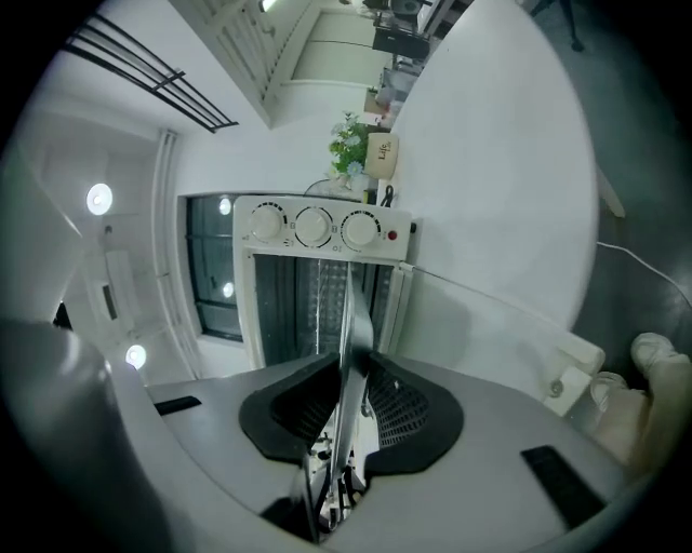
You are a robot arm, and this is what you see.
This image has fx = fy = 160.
(1) Please tell me the depth of the flowers near column 351, row 142 as seen from the camera.
[A] 213 mm
[B] 312 mm
Solution: [B]
(2) Say how far the point at column 335, row 288 is from the flowers near column 351, row 142.
[A] 384 mm
[B] 816 mm
[C] 181 mm
[D] 85 mm
Solution: [A]
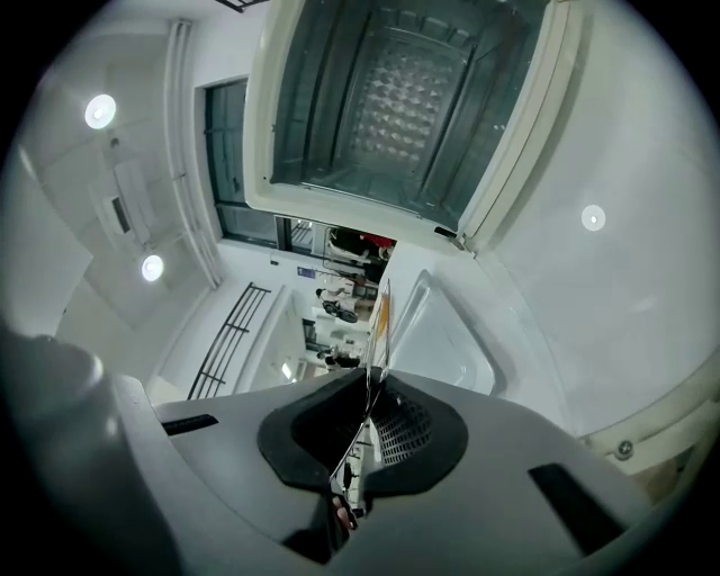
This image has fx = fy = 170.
(3) Please tell me the depth of the point at column 458, row 361 as seen from the camera.
[A] 280 mm
[B] 163 mm
[C] 483 mm
[D] 95 mm
Solution: [B]
(4) Say how far the point at column 458, row 361 is from the point at column 296, row 371.
[A] 881 mm
[B] 1631 mm
[C] 5590 mm
[D] 3020 mm
Solution: [C]
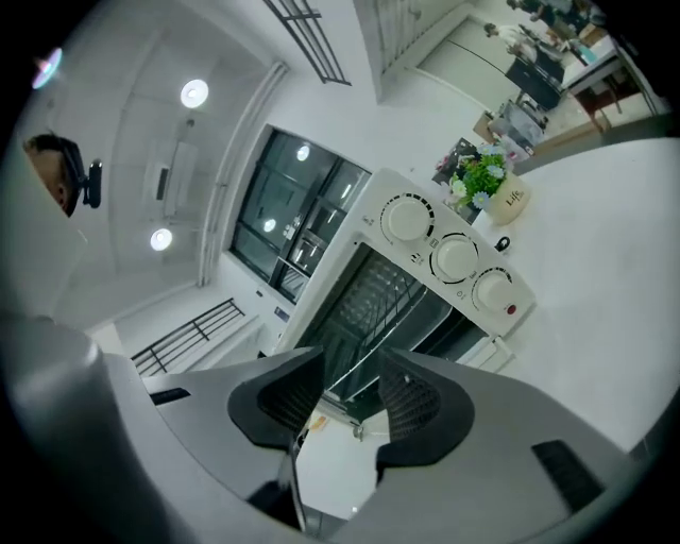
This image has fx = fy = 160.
(5) Please tell me the depth of the point at column 324, row 201 as seen from the camera.
[A] 1947 mm
[B] 3030 mm
Solution: [B]
(6) Say how far the point at column 368, row 197 is from the point at column 328, row 138.
[A] 2139 mm
[B] 3220 mm
[C] 1421 mm
Solution: [B]
